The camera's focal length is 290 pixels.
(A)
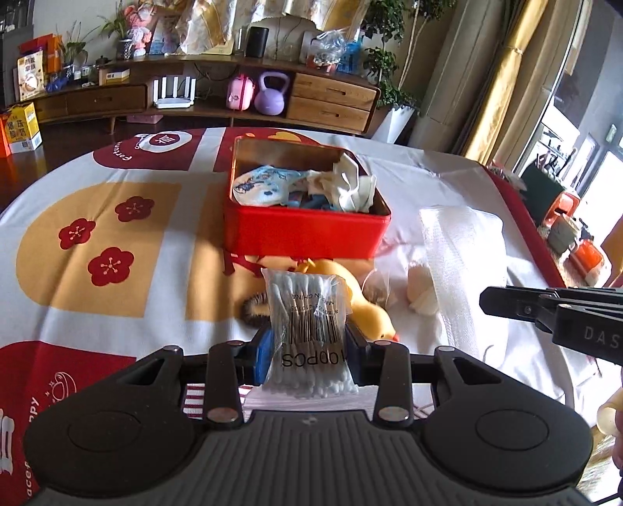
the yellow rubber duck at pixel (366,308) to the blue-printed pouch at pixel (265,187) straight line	20.0 centimetres.
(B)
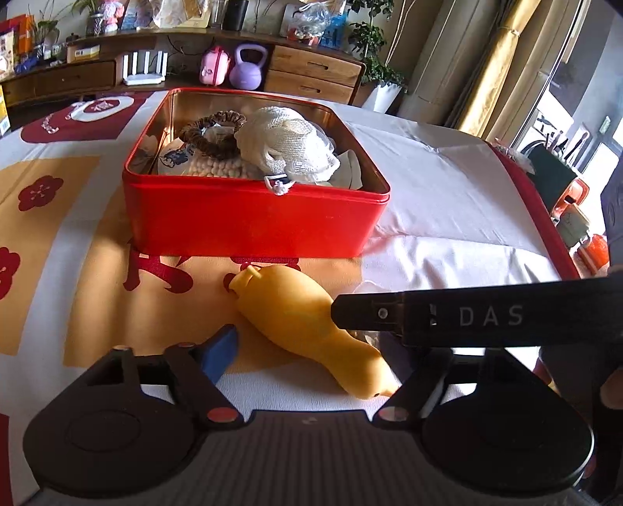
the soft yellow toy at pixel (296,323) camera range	14.8 centimetres.
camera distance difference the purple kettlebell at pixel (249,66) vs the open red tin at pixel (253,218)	108.6 centimetres.
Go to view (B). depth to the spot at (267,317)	15.3 centimetres.
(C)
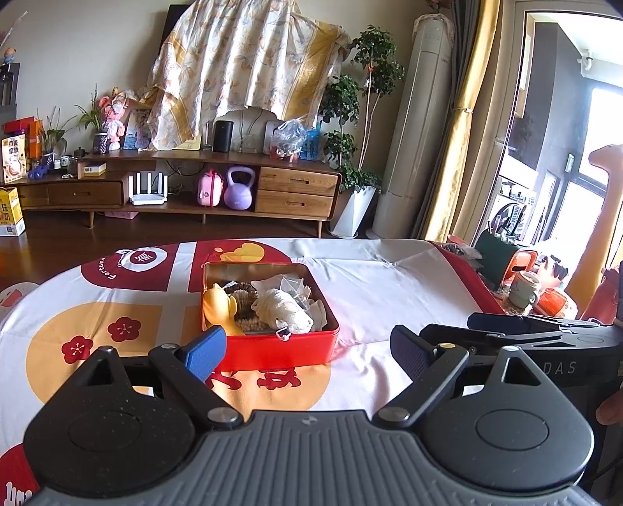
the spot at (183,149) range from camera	165.8 centimetres.
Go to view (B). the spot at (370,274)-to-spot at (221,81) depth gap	107.2 centimetres.
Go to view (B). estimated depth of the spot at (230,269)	19.3 centimetres.
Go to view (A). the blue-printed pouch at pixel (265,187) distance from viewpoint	36.2 centimetres.
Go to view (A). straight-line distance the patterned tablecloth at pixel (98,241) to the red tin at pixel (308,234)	24.3 centimetres.
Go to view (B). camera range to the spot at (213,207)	16.3 centimetres.
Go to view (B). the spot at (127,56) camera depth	106.2 centimetres.
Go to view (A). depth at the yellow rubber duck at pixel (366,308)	26.5 centimetres.
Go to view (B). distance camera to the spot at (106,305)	14.6 centimetres.
